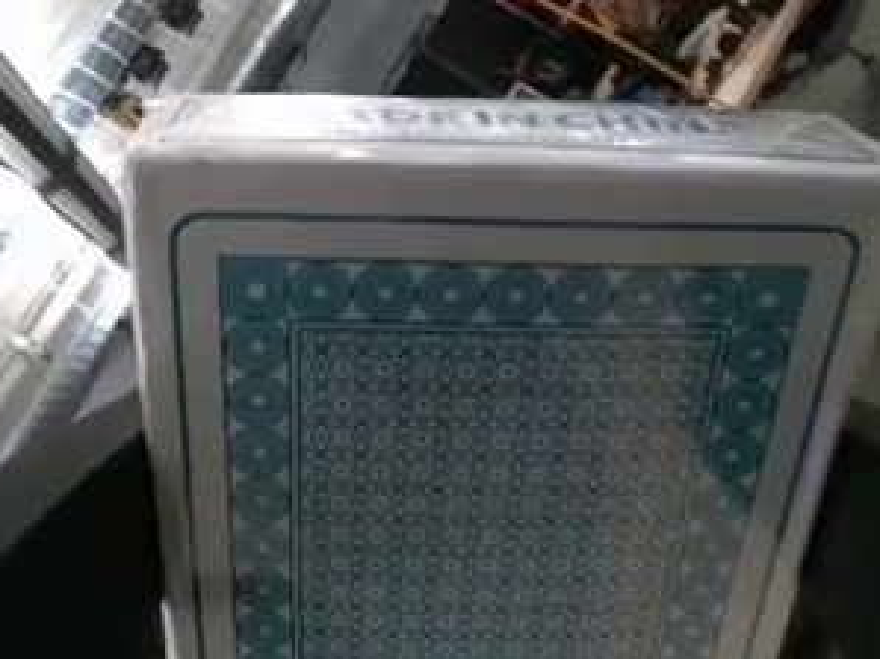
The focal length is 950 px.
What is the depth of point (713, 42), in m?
2.517
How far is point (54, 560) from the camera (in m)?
0.072
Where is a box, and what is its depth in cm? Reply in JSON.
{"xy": [512, 311], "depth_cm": 8.2}
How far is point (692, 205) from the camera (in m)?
0.079
